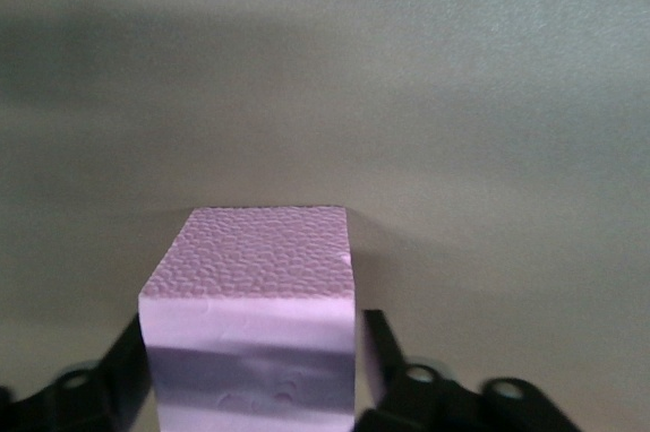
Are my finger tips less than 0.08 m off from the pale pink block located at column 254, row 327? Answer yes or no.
yes

